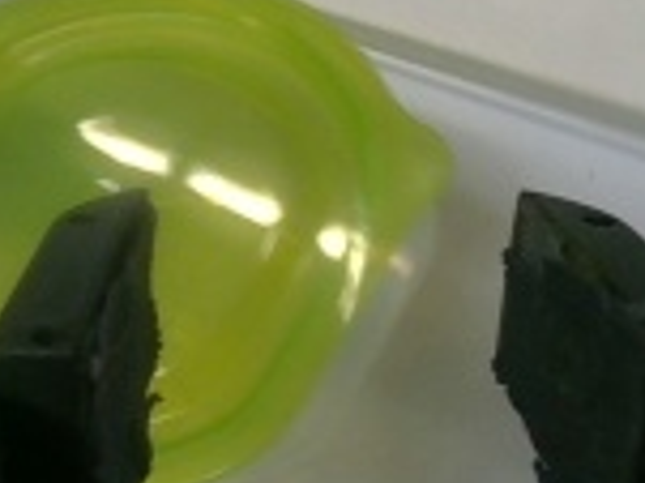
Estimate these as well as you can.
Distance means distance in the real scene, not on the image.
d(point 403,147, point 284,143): 0.9 inches
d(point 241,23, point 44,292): 3.8 inches
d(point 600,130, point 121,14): 4.4 inches
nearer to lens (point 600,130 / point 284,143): point 284,143
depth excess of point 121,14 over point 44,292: 3.5 inches
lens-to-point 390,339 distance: 8.0 inches
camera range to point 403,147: 6.0 inches
